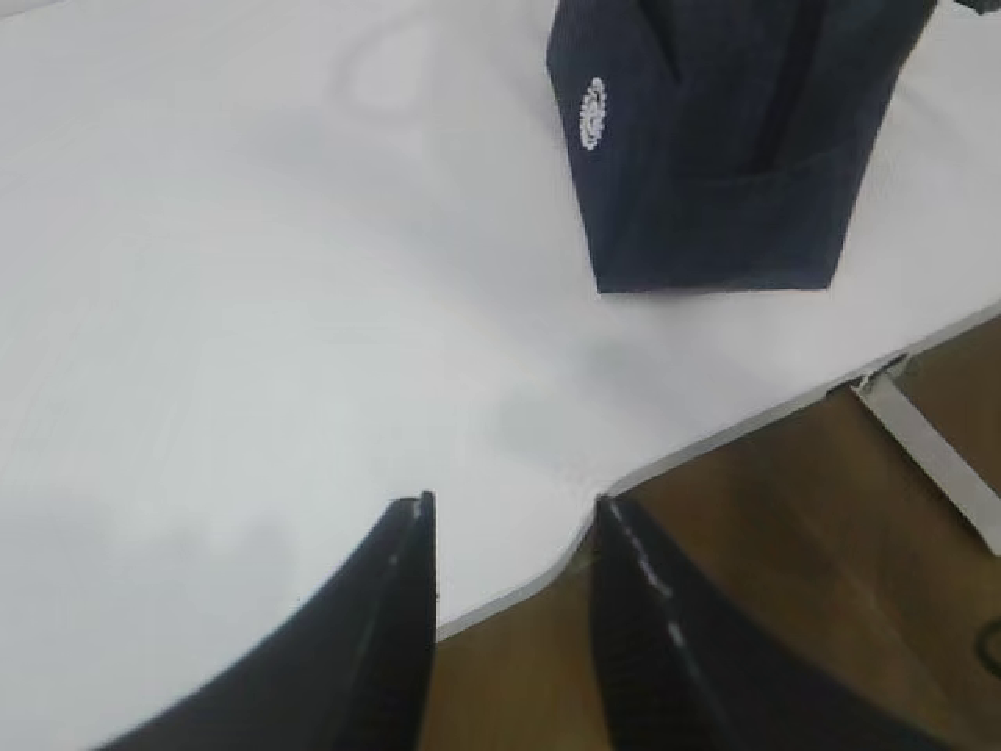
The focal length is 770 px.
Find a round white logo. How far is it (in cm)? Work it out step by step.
Position in the image: (596, 100)
Edges: (593, 79), (593, 149)
Size in the image = 149 - 79 = 70 px
Real size: about 3.5 cm
Distance from the camera = focal length * real size / size in the image = 770 * 3.5 / 70 = 38.5 cm
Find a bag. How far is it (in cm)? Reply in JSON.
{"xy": [721, 118], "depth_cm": 30.7}
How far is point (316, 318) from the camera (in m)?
0.411
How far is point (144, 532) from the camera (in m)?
0.343
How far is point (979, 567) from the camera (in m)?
1.027
